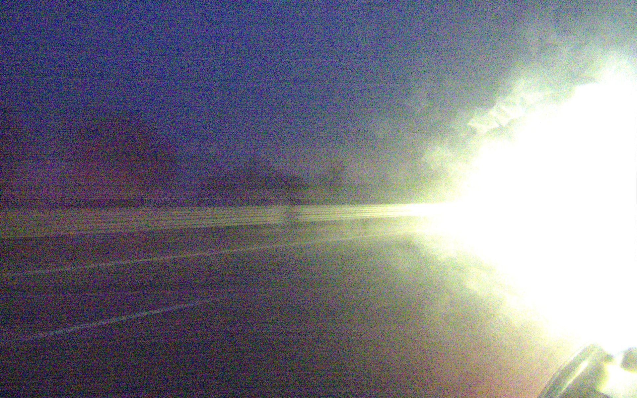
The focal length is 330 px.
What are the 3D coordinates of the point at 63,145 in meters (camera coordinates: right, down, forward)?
(-9.13, -1.74, 12.01)

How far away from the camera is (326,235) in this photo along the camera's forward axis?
1238cm

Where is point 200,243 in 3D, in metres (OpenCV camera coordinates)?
(-3.87, 1.57, 11.18)

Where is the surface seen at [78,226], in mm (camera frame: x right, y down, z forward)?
(-6851, 877, 9583)

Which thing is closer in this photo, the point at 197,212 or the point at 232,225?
the point at 197,212

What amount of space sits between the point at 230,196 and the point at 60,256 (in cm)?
837

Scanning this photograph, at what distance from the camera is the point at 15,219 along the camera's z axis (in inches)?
345

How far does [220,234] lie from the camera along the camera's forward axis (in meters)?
12.2

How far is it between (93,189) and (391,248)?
36.7ft

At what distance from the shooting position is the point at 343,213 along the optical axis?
655 inches

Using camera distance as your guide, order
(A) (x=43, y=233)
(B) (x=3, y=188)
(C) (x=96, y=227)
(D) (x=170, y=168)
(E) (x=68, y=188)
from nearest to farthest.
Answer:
(A) (x=43, y=233)
(C) (x=96, y=227)
(B) (x=3, y=188)
(E) (x=68, y=188)
(D) (x=170, y=168)

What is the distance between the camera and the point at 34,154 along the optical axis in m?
12.1

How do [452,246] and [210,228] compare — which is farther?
[210,228]

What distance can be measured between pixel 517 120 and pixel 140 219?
35.6ft

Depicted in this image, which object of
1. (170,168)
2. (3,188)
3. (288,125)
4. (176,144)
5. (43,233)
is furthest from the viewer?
(170,168)

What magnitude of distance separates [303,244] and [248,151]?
848 cm

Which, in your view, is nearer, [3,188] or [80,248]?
[80,248]

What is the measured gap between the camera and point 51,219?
362 inches

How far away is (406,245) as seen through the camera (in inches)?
405

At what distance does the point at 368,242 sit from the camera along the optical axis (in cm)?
1071

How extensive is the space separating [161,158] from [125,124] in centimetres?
1416

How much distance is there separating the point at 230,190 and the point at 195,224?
5.43m

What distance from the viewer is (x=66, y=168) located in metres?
12.1
